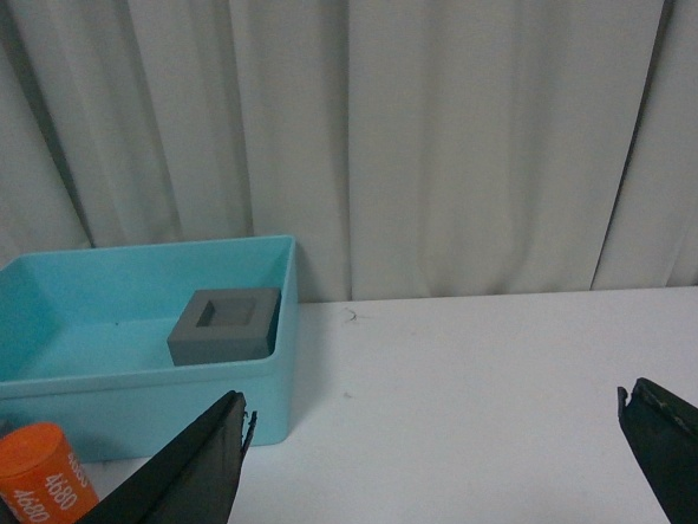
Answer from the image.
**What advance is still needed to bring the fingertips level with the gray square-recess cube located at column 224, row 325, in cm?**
Close to 30cm.

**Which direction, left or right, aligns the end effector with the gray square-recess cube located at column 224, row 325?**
Left, I think.

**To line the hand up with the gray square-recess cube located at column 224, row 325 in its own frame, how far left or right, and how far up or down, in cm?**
Move the gripper 16cm to the left and 19cm down.

